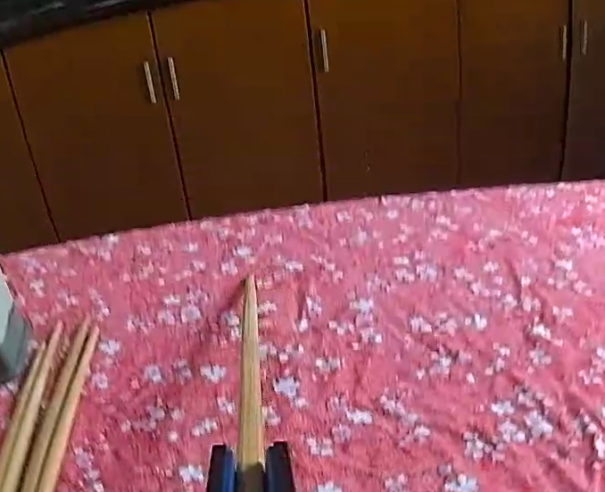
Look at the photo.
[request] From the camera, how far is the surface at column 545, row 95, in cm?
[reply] Approximately 154.0 cm.
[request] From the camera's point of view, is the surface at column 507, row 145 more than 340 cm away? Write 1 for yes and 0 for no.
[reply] 0
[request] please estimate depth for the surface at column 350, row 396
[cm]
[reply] Approximately 25.6 cm.
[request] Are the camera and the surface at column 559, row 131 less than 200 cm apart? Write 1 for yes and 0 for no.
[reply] 1
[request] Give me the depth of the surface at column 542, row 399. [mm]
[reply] Approximately 241 mm.
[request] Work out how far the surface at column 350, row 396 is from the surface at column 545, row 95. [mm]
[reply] Approximately 1573 mm.
